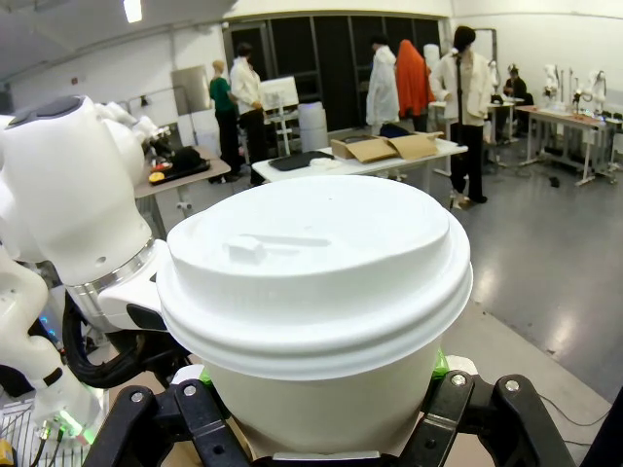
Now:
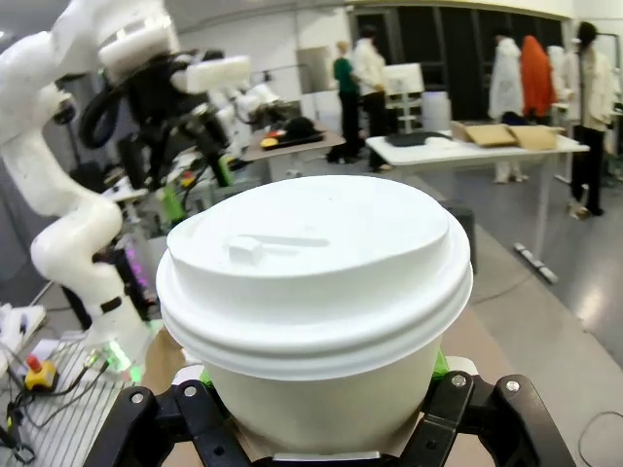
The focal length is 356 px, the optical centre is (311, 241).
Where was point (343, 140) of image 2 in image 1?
[228, 167]
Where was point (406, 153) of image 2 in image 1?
[292, 177]
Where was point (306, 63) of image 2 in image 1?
[182, 84]
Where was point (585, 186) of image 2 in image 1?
[466, 177]
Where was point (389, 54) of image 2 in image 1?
[265, 69]
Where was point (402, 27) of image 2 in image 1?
[275, 40]
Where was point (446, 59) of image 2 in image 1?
[319, 67]
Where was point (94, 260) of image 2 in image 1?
[29, 335]
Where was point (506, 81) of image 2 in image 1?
[383, 87]
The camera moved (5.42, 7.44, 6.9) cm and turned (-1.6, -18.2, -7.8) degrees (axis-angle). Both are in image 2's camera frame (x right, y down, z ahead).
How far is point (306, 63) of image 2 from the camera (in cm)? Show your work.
In image 1: (182, 84)
Lens distortion: too large to triangulate
Depth ~ 565.4 cm
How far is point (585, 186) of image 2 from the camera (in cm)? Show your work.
In image 1: (466, 177)
Lens distortion: too large to triangulate
Depth ~ 253.0 cm
